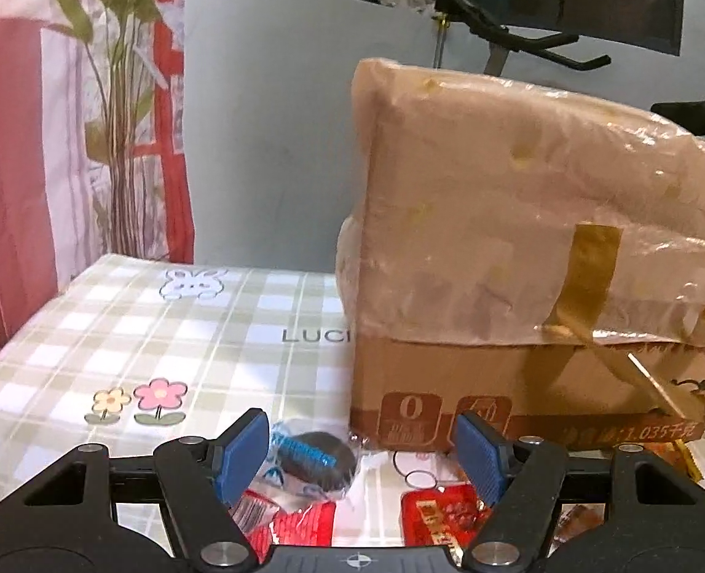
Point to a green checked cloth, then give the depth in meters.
(153, 325), 0.399 meters

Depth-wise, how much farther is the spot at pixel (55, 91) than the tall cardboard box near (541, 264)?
approximately 0.198 meters

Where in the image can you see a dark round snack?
(316, 457)

